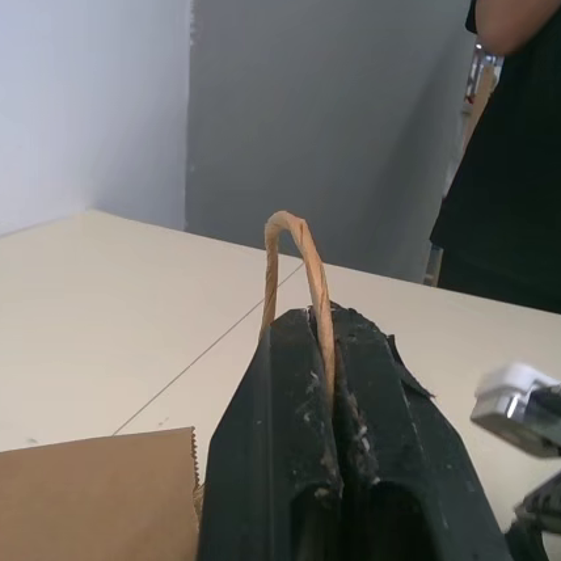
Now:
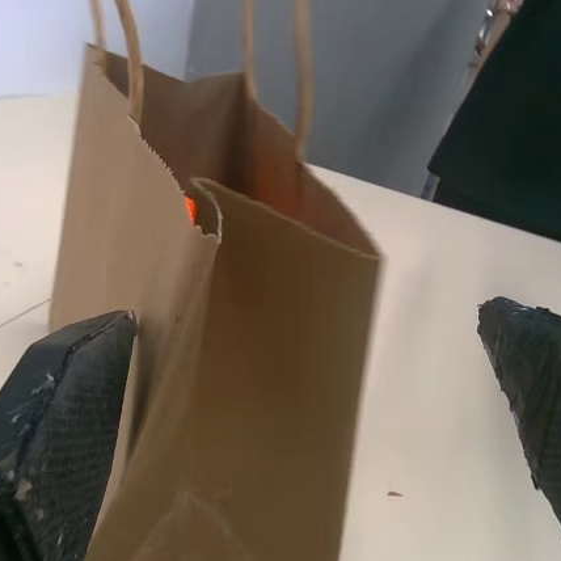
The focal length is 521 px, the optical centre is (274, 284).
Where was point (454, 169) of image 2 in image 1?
[457, 242]
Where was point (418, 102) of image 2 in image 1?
[415, 179]
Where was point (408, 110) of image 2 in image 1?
[406, 187]
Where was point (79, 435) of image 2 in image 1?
on the gripper
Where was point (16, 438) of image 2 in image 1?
on the gripper
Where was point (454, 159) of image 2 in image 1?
[456, 234]
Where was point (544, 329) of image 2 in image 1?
on the gripper
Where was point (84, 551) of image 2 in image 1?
on the gripper
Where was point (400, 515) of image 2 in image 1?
out of view
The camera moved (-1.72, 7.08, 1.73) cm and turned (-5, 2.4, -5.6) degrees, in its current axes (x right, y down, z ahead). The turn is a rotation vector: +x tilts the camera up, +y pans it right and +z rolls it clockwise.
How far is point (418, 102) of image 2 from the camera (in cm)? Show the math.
In image 1: (415, 179)
Lens distortion: small
Corrected for the turn = (415, 179) rotated by (5, -2.4, 5.6) degrees = (406, 146)
Parallax in y = 146 − 102 = 44 px
Pixels from centre = 146 − 284 = -138 px
Depth = (focal length × move down − pixels from centre × move ahead) / parallax = (521 × 7.08 − (-138) × 1.73) / 44 = (3688.68 − (-238.74)) / 44 = 3927.42 / 44 = 89.3 cm
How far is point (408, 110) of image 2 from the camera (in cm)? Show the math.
In image 1: (406, 187)
Lens distortion: small
Corrected for the turn = (406, 187) rotated by (5, -2.4, 5.6) degrees = (396, 153)
Parallax in y = 153 − 110 = 43 px
Pixels from centre = 153 − 284 = -131 px
Depth = (focal length × move down − pixels from centre × move ahead) / parallax = (521 × 7.08 − (-131) × 1.73) / 43 = (3688.68 − (-226.63)) / 43 = 3915.31 / 43 = 91.1 cm
